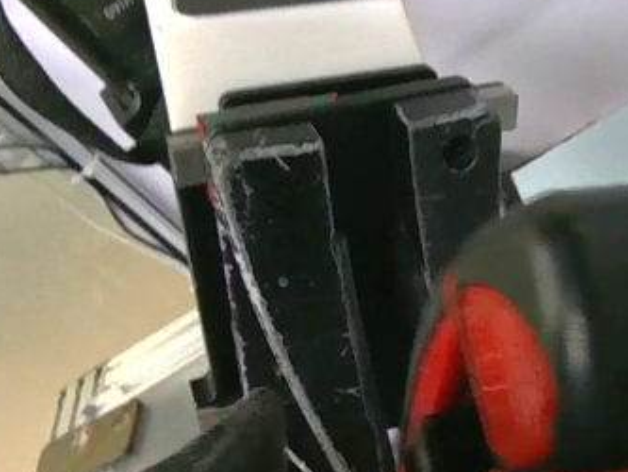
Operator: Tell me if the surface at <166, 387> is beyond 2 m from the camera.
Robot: Nope
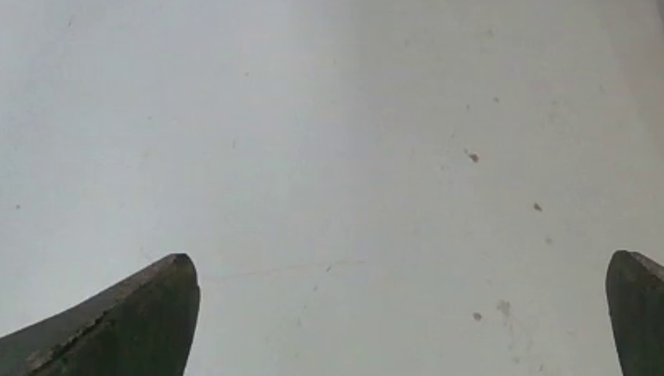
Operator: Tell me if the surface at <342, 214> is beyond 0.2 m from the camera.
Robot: Yep
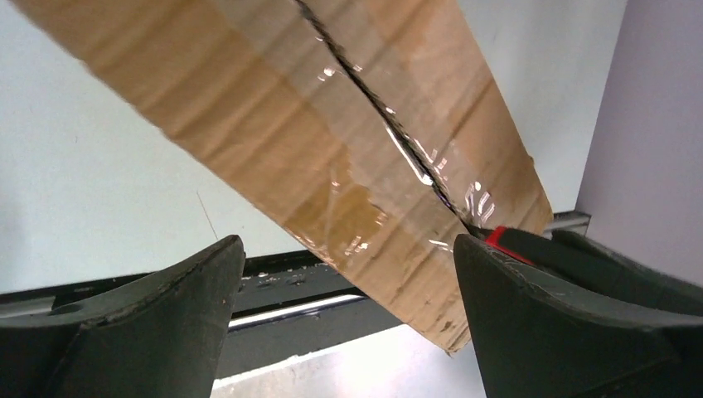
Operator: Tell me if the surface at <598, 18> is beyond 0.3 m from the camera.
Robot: Yep
